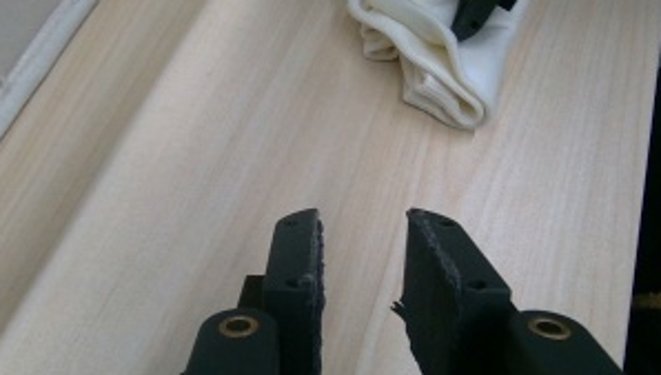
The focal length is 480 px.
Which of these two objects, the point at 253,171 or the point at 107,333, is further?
the point at 253,171

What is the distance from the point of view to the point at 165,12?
0.195m

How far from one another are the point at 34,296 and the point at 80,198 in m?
0.034

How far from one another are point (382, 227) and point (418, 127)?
1.71 inches

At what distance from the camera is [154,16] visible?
193mm

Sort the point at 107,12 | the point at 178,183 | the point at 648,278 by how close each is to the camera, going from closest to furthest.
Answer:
the point at 178,183 < the point at 107,12 < the point at 648,278

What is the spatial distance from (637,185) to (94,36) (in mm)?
216

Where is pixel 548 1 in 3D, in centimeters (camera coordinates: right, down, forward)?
(9.7, -8.2, 22.0)

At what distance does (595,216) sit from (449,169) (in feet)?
0.186

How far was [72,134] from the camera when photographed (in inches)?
6.66

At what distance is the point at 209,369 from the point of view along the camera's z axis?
5.9cm

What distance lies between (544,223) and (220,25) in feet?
0.477

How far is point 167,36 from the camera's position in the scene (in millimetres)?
190

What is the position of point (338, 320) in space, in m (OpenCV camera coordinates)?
(0.002, 0.043, 0.153)

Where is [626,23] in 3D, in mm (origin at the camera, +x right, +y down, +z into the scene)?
(131, -73, 220)

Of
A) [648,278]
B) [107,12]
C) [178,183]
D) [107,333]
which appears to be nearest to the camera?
[107,333]

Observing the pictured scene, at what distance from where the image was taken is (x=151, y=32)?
0.190 metres

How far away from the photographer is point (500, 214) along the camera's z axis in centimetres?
17.4

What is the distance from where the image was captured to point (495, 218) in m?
0.174

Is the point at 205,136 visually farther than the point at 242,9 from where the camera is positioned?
No

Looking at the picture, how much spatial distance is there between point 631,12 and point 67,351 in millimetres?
263

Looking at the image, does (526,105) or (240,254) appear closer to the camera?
(240,254)

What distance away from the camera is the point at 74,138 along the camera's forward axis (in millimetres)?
169
